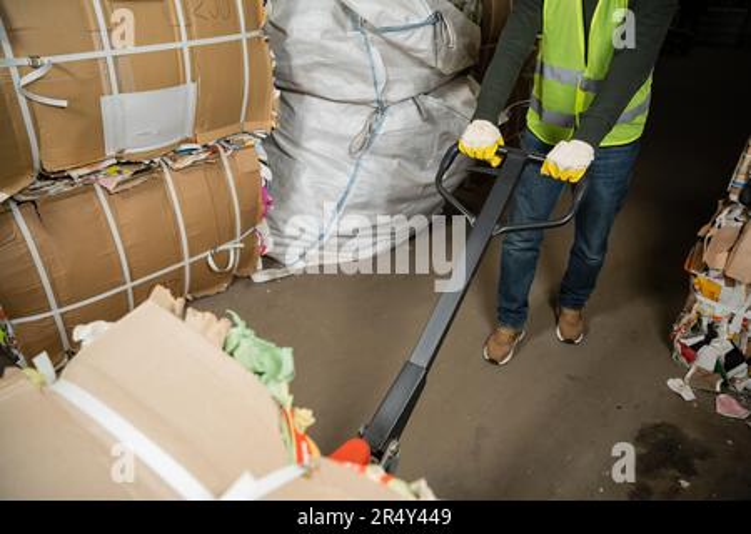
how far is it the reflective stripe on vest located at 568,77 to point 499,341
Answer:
roughly 106 centimetres
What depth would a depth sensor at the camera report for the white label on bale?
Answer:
roughly 298 centimetres
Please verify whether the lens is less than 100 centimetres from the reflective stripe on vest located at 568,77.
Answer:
no
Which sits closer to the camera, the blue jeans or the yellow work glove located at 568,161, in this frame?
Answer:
the yellow work glove
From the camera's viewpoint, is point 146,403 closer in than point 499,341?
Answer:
yes
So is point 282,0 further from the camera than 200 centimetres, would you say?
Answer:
yes
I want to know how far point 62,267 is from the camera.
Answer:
roughly 292 centimetres
